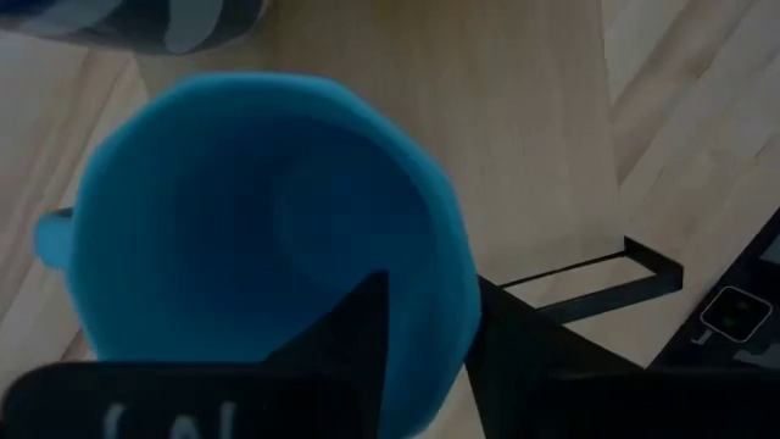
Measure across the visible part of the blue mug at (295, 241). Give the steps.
True size ≈ 8.5 cm
Edge pixels: (80, 183), (477, 291)
Size in pixels = √((477 - 80)² + (291 - 183)²) = 411 px
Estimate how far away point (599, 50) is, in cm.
17.9
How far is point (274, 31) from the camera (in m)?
0.162
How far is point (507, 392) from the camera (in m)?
0.073
